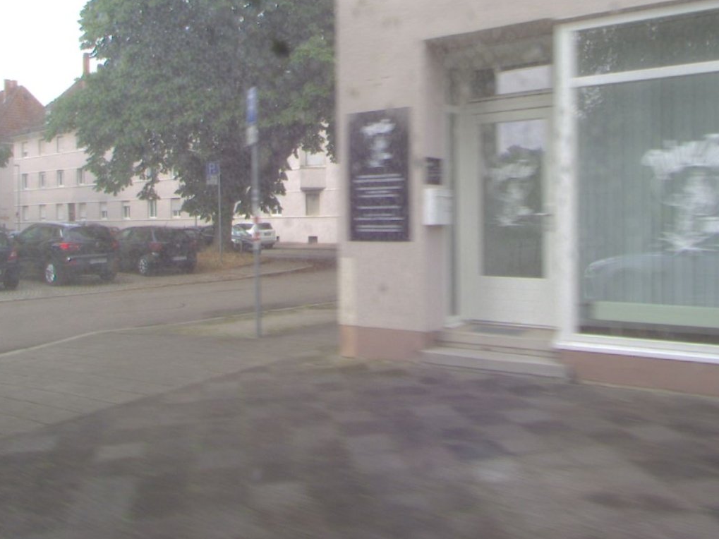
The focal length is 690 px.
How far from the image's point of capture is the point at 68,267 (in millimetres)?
17844

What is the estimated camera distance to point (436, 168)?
6730 mm

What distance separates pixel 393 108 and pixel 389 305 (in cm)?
185

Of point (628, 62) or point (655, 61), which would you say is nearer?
point (655, 61)

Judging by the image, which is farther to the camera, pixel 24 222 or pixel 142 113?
pixel 24 222

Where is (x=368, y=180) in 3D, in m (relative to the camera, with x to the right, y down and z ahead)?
(0.09, -0.85, 6.89)

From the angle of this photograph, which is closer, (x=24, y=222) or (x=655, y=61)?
(x=655, y=61)

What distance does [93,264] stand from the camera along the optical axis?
18.1m

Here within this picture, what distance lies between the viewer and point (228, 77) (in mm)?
24345

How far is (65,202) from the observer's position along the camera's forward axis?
209ft

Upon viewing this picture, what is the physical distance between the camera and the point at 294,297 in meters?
13.9

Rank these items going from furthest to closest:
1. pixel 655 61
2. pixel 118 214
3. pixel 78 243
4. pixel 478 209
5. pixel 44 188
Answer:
1. pixel 44 188
2. pixel 118 214
3. pixel 78 243
4. pixel 478 209
5. pixel 655 61

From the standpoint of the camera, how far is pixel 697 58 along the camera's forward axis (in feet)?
17.2

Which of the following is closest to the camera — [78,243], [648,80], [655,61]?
[655,61]

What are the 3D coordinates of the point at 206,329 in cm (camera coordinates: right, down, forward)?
(-206, 76, 940)

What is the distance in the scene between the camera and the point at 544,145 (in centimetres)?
672

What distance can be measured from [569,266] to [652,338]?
2.79 feet

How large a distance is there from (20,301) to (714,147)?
13.0m

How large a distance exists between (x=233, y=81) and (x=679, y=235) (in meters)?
21.0

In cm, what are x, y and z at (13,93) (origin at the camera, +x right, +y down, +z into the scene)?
(-3969, -1948, 7847)

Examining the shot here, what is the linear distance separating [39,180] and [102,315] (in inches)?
2441

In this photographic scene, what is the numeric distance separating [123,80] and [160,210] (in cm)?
3345

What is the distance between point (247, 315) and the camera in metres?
10.8
